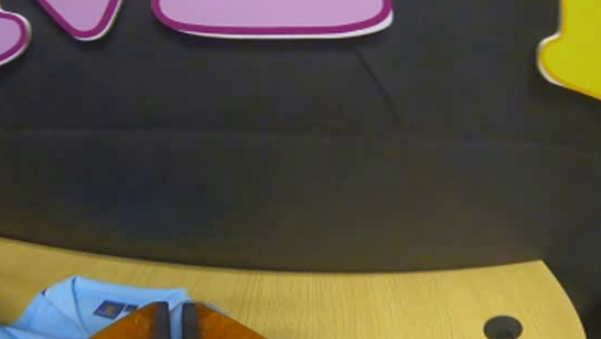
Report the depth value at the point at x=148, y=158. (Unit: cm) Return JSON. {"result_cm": 27.9}
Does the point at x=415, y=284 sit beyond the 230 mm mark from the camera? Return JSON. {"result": true}
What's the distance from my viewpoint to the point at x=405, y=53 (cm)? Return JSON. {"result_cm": 23.2}
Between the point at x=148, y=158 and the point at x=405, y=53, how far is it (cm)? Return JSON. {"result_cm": 24.7}
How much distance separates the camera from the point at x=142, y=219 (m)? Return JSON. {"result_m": 0.337}
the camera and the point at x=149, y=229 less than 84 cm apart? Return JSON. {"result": true}
